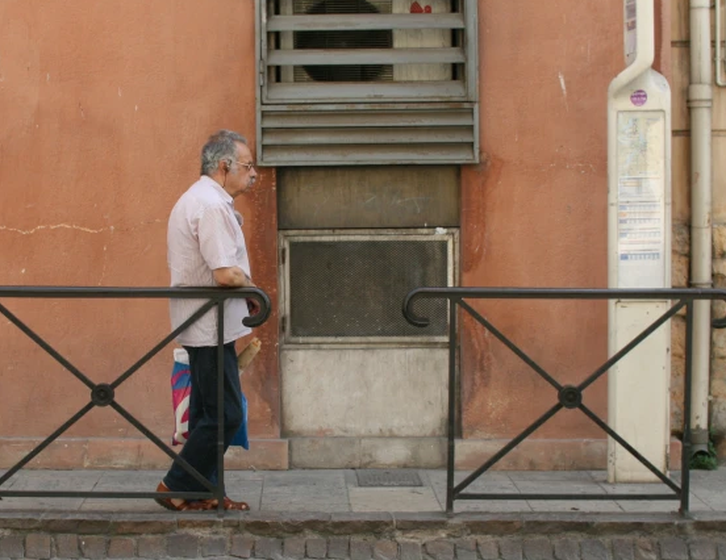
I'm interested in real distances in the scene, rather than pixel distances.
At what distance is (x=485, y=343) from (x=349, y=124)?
1.50 meters

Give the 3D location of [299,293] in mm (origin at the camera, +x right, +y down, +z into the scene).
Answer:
(-377, 82, 7873)

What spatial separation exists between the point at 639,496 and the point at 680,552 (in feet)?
1.05

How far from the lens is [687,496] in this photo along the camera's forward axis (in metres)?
6.24

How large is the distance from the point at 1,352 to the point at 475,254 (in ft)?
9.21

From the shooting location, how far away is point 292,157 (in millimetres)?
7650

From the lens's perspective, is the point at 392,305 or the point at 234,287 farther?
the point at 392,305

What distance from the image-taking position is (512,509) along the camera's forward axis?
21.2ft

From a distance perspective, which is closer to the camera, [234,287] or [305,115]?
[234,287]

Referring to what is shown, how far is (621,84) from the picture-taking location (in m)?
7.04

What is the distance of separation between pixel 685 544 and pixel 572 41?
3.06 metres

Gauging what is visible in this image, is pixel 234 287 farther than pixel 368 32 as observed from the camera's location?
No

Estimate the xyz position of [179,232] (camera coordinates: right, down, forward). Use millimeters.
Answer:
(-849, -222, 6168)

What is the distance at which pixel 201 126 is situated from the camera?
7.68 m

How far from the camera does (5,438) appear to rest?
25.2ft

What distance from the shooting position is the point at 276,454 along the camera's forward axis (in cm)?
766

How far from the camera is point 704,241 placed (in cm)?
786

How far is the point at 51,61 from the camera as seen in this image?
7665 mm

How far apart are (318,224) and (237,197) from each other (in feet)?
1.63

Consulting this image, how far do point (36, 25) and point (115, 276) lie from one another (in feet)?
4.93

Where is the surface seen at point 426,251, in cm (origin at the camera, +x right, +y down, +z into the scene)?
(38, -17, 785)
